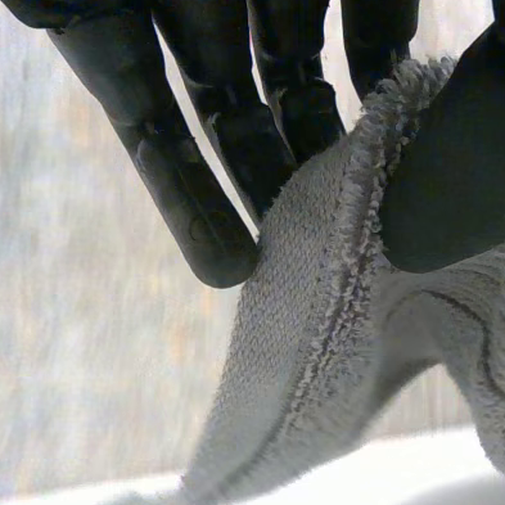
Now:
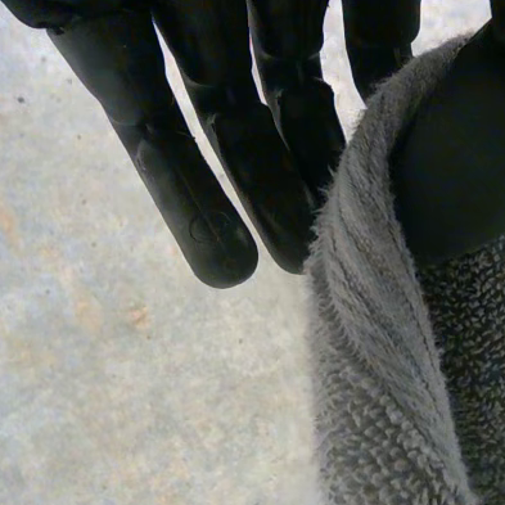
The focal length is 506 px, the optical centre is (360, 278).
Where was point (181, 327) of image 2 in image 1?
hidden
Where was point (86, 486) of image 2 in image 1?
[99, 279]
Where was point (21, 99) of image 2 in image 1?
out of view
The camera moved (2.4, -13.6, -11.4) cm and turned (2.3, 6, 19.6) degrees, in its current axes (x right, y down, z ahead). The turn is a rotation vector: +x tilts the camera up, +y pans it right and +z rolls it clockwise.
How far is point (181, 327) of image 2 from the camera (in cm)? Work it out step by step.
Match in image 1: hidden, so can't triangulate
Depth ≈ 70.2 cm
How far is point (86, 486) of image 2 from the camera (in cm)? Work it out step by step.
Match in image 1: (99, 279)
Lens distortion: small
Corrected for the turn = (99, 279) rotated by (-2.3, -6, -19.6) degrees = (48, 402)
Shift in y = 402 - 486 = -84 px
Pixels from centre = 402 - 278 = 124 px
Depth = (focal length · move down - pixels from centre · move ahead) / shift = (506 · (-13.6) - 124 · (-11.4)) / (-84) = (-6881.6 - (-1413.6)) / (-84) = -5468 / (-84) = 65.1 cm
